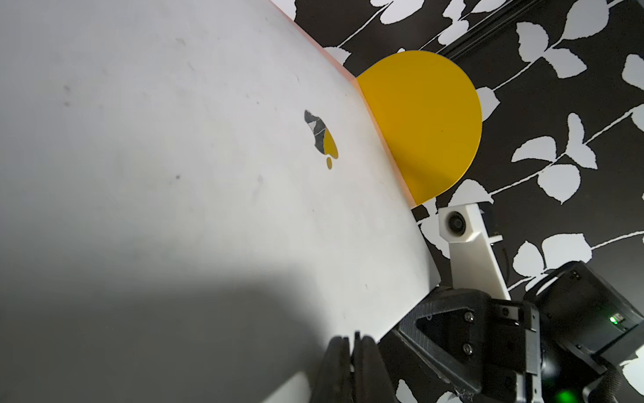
Pixel <618, 285> has a depth from the camera of 55.5 cm.
From where the picture was taken, pixel <512, 231> is about 64.3 cm away.
Pixel <95, 66> lies at roughly 6.8 cm from the camera.
In camera coordinates, pixel <363, 59> has a depth of 58.0 cm.
The segment joining pixel <363, 59> and pixel <95, 66> has a length of 58.3 cm.
The z-distance from the camera to pixel <283, 175> is 11.4 cm.
